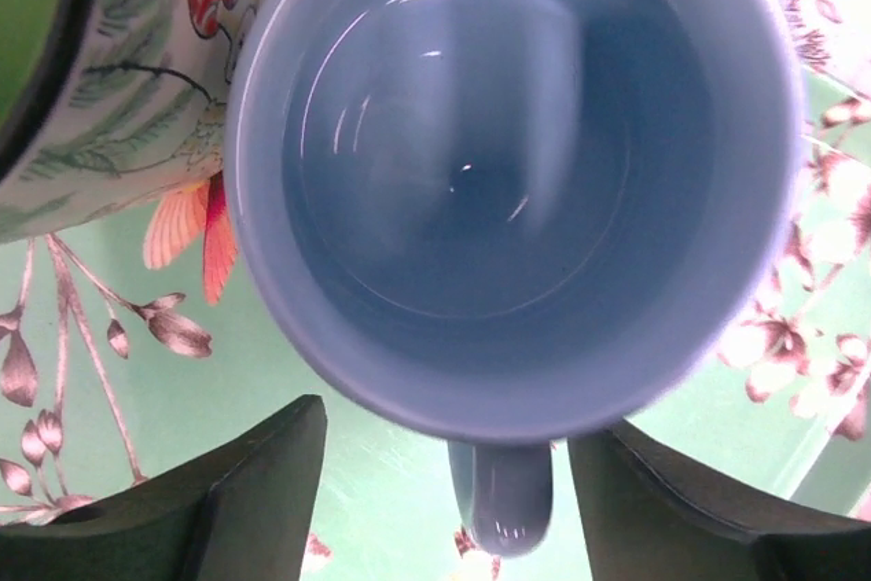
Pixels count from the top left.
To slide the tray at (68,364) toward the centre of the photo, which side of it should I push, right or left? left
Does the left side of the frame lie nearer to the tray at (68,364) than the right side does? yes
